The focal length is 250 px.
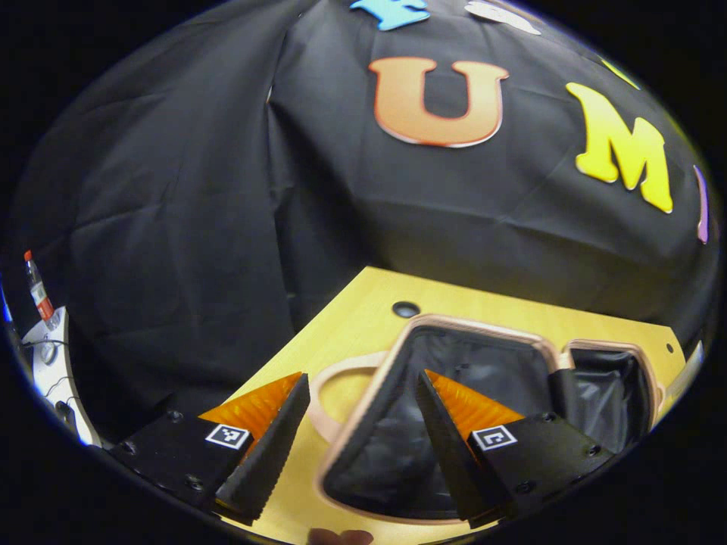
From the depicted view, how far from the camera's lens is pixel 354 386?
227mm

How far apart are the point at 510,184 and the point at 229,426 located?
511 mm

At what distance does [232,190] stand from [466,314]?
57.3 centimetres

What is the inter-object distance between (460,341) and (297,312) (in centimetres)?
54.0

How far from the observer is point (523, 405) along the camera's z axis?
0.160 m

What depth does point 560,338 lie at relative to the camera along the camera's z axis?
0.313 meters

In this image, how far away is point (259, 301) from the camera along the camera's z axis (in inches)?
23.32

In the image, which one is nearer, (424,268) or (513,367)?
(513,367)

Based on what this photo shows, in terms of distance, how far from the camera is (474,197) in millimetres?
402

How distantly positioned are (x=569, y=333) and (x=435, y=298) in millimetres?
297

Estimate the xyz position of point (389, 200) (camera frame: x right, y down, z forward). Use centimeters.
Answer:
(5.3, -16.9, 47.2)

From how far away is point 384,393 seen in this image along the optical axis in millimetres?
175

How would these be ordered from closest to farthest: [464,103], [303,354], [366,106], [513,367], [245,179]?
[513,367], [303,354], [464,103], [366,106], [245,179]

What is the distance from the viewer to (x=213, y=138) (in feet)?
1.267

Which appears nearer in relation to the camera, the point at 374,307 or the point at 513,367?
the point at 513,367

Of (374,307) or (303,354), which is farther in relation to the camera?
(374,307)

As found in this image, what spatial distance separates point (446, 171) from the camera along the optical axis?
0.403m

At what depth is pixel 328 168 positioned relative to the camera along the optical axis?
48.6 centimetres

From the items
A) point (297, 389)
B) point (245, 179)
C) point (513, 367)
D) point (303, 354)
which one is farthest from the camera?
point (245, 179)

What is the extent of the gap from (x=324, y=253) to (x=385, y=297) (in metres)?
0.246

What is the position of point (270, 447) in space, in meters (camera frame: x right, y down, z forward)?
(-0.037, 0.077, 0.064)

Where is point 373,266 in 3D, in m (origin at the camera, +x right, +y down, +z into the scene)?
(0.024, -0.015, 0.562)

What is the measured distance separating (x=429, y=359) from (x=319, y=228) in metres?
0.443
